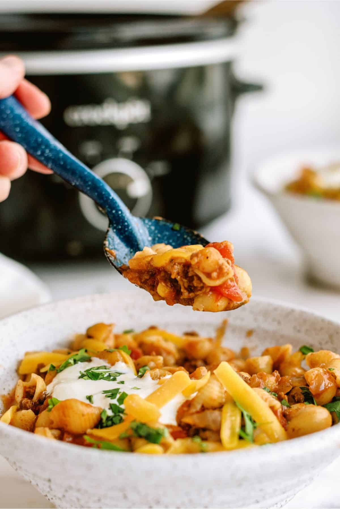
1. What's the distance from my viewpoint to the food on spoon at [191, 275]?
43.9 cm
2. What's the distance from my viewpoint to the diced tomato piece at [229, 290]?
43.8 cm
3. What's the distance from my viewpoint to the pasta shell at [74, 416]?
39.9 cm
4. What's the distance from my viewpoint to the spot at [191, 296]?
44.2 cm
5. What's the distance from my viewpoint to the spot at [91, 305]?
50.6 cm
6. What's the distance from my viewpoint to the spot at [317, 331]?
48.4 cm
